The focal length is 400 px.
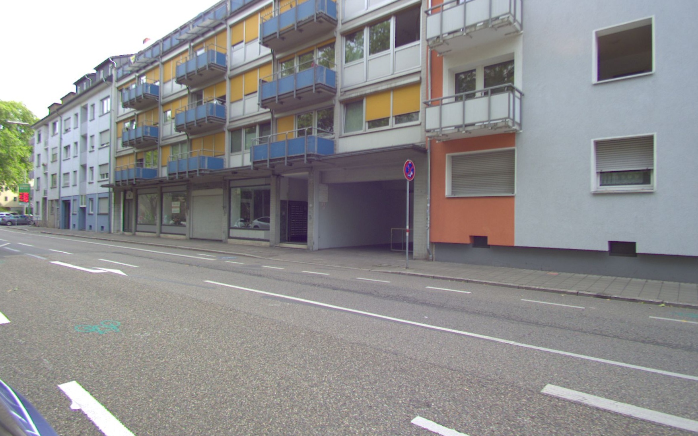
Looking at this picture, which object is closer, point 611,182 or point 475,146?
point 611,182

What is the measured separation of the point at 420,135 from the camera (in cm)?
1363

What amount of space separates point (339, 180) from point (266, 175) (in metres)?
4.32

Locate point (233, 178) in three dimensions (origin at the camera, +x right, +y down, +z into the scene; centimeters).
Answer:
(-609, -203, 2075)

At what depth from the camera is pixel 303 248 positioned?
57.9 feet

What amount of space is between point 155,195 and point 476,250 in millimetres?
24022

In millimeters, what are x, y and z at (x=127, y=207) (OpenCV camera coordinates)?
(-16891, -789, 29701)

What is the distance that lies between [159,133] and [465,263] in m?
22.5

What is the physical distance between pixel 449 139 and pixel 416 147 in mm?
1062

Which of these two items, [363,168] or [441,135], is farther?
[363,168]

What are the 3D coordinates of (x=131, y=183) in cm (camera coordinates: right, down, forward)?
(-1447, -225, 2584)

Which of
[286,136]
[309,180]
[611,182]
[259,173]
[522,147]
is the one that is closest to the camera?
[611,182]

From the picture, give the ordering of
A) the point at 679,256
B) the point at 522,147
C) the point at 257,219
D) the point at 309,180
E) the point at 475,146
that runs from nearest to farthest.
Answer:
1. the point at 679,256
2. the point at 522,147
3. the point at 475,146
4. the point at 309,180
5. the point at 257,219

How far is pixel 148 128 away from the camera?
2577 centimetres

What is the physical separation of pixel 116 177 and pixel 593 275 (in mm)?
28663

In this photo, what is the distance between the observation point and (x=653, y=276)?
380 inches

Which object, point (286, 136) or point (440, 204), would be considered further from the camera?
point (286, 136)

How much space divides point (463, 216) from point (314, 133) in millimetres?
7612

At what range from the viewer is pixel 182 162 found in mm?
21420

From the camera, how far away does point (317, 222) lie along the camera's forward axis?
55.6 ft

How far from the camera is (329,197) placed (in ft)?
58.4

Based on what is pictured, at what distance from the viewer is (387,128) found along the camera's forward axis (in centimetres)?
1446

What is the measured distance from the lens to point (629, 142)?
10.0 meters
